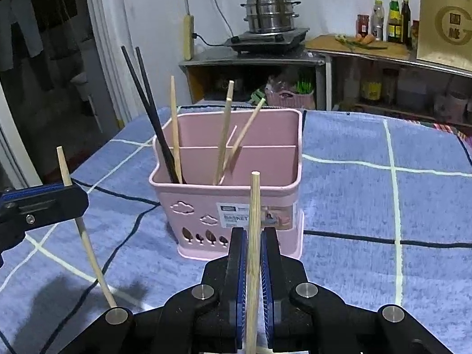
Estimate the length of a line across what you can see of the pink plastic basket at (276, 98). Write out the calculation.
True size ≈ 23.0 cm
Edges: (265, 99), (314, 100)
Size in pixels = √((314 - 265)² + (100 - 99)²) = 49 px
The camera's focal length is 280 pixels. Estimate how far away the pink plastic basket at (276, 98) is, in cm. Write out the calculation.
Distance = focal length × true size / size in pixels = 280 × 23.0 / 49 = 131.4 cm
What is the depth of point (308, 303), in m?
0.072
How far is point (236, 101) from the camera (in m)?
1.449
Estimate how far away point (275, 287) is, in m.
0.080
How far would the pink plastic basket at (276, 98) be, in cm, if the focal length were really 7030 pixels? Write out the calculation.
Distance = focal length × true size / size in pixels = 7030 × 23.0 / 49 = 3299.8 cm
